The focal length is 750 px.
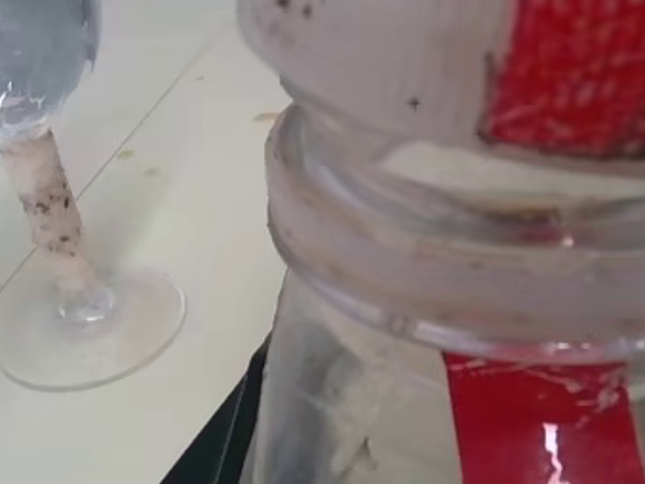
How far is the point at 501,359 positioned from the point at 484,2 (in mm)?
27

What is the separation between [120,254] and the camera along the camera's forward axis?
34.1 centimetres

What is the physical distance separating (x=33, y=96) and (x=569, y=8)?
0.679 feet

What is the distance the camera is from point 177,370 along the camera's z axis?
0.274 m

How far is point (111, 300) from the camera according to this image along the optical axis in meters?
0.309

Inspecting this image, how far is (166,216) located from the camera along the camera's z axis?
36.2 centimetres

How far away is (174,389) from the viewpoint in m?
0.266

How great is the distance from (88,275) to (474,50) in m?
0.253

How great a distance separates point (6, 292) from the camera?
32.9 centimetres

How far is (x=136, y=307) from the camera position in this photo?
30.7 centimetres

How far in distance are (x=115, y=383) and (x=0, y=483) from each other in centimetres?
4.7

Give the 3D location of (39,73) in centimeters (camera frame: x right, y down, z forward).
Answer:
(-8.0, -4.8, 23.1)

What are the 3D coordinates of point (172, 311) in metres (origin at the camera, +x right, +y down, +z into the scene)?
(-0.056, 0.027, 0.300)

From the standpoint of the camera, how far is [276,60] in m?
0.063

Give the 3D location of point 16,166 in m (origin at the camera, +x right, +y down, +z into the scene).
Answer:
(-0.095, -0.024, 0.253)

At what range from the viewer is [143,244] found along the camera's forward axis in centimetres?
34.4
